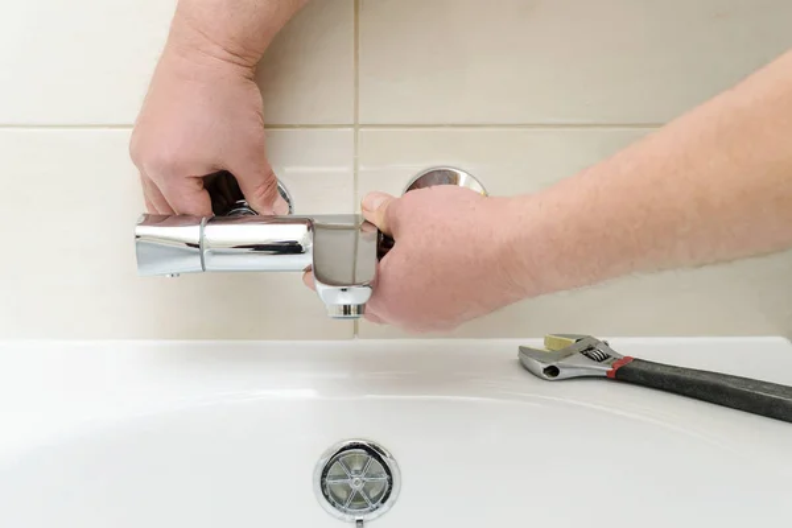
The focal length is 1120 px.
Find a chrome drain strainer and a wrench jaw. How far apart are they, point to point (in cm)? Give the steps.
Chrome drain strainer: pixel (357, 481), depth ≈ 84.8 cm
Wrench jaw: pixel (569, 358), depth ≈ 87.9 cm
Difference across the image ≈ 18.9 cm
Depth difference = 87.9 - 84.8 = 3.1 cm
Total distance = √(difference across the image² + depth difference²) = √(18.9² + 3.1²) = 19.2 cm
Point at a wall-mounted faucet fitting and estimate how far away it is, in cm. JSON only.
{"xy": [275, 242], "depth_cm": 78.8}
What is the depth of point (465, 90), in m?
0.89
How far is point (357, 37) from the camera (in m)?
0.87
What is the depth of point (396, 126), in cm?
89.3
